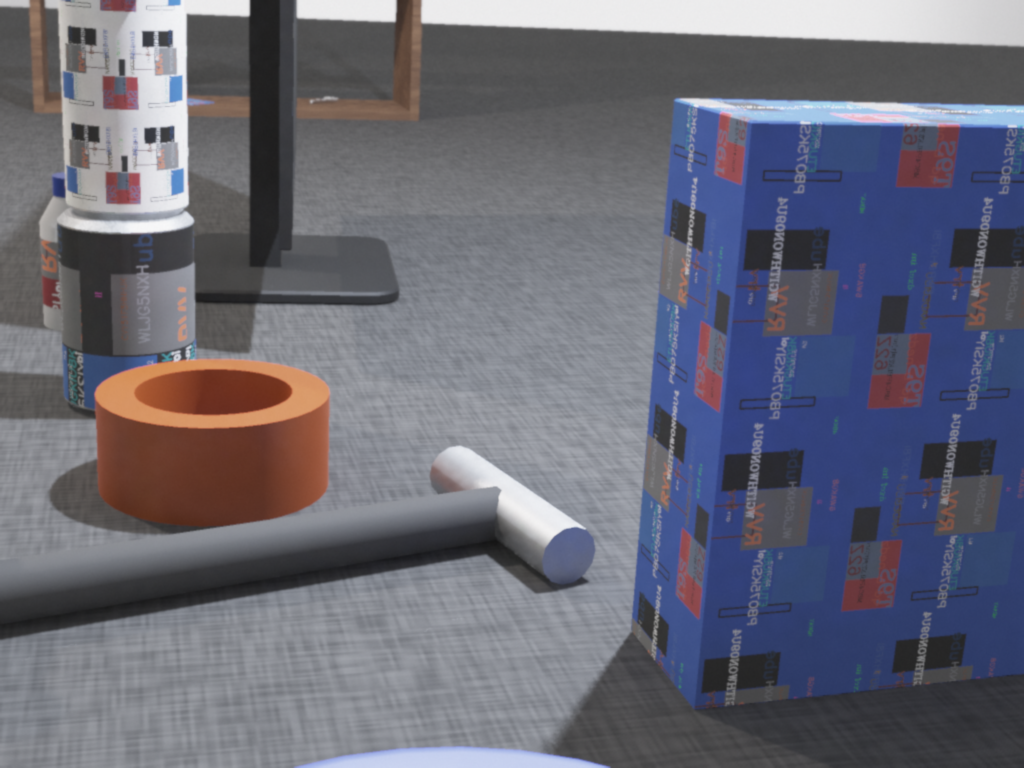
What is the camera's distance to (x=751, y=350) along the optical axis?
1.593 ft

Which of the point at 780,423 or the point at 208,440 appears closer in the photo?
the point at 780,423

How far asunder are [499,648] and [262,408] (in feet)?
0.770

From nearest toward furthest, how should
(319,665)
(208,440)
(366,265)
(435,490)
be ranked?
(319,665)
(208,440)
(435,490)
(366,265)

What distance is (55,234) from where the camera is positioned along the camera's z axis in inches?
37.45

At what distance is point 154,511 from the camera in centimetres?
66.3

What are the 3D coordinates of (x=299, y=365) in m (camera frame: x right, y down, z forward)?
(-0.136, -0.012, 0.920)

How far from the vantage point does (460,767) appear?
1.447 ft

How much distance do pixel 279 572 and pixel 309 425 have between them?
0.321 feet

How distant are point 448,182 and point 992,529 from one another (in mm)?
1190

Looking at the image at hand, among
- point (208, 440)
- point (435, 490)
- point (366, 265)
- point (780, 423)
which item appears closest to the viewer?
point (780, 423)

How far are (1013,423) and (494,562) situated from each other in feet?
0.763

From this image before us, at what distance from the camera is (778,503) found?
0.507 m

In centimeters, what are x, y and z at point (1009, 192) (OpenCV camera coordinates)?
(17.2, -6.6, 49.6)

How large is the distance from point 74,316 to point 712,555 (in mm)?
434

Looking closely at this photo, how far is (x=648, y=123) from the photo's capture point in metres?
2.358

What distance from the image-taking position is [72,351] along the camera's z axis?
0.799 m

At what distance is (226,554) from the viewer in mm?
588

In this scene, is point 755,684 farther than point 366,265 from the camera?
No

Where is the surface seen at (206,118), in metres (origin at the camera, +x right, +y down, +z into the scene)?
(-0.452, -0.393, 2.124)

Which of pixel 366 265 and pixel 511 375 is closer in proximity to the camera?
pixel 511 375

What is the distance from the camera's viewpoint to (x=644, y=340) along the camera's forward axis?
3.360 ft

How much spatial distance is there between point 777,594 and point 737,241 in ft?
0.434
